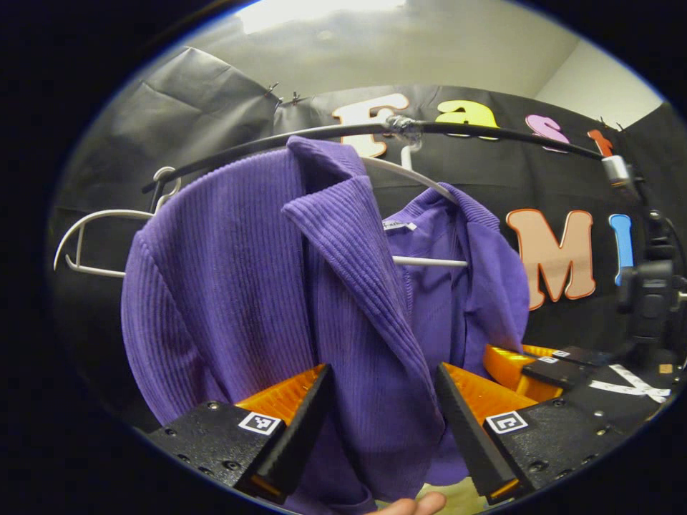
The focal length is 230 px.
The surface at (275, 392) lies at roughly 3.6 in from the camera.
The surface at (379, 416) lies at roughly 4.1 in from the camera.
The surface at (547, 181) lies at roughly 17.0 in from the camera.
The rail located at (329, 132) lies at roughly 8.9 in from the camera.
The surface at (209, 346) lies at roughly 4.2 in from the camera.
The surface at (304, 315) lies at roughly 4.6 in from the camera.
